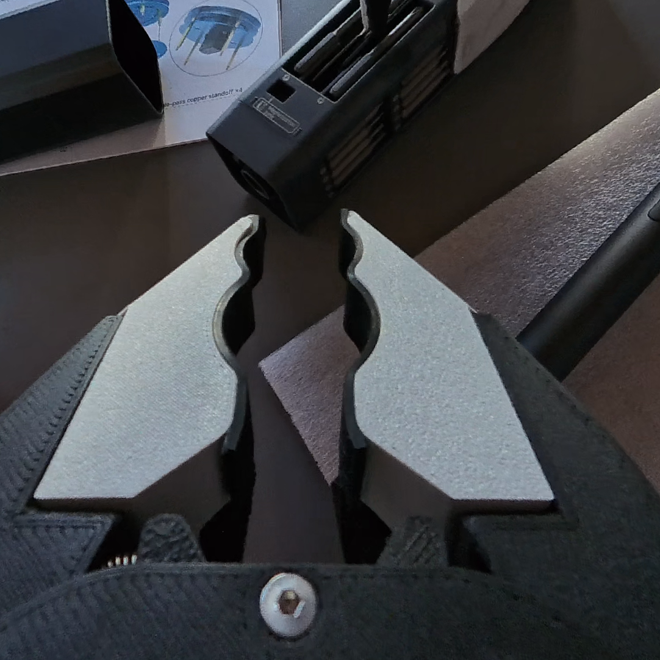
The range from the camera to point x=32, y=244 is 20.2 cm.
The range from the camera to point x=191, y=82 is 20.9 cm.
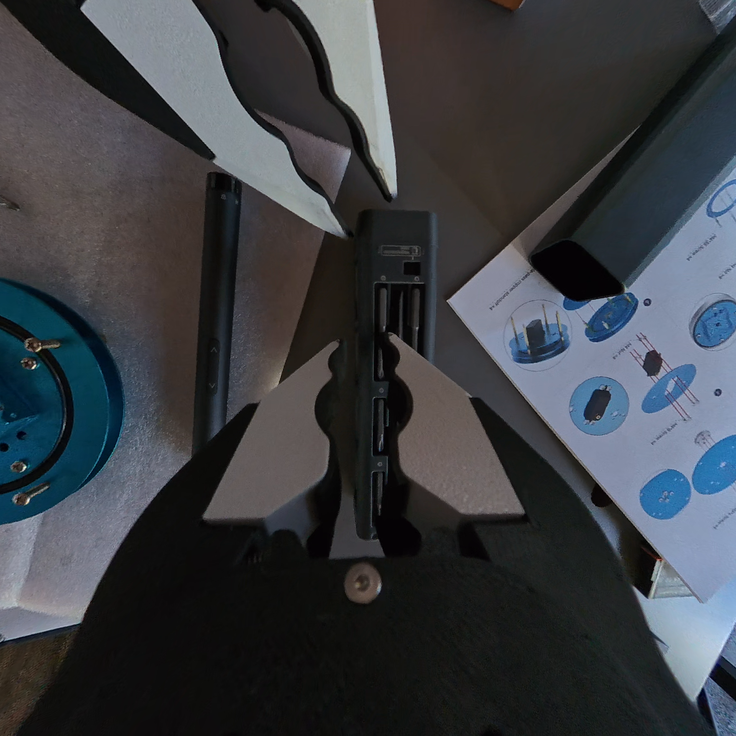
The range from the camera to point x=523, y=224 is 19.2 cm.
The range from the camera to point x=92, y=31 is 8.3 cm.
